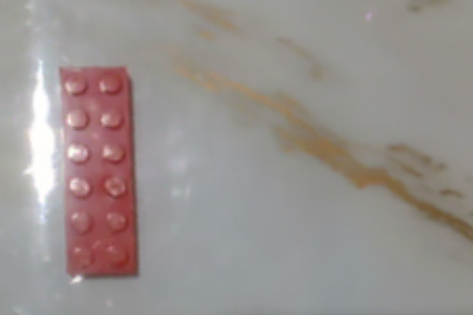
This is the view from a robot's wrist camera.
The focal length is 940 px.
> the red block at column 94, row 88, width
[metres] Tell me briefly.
0.016 m or so.
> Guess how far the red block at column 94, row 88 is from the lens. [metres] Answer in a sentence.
It's 0.220 m away.
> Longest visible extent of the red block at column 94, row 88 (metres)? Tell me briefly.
Best guess, 0.048 m.
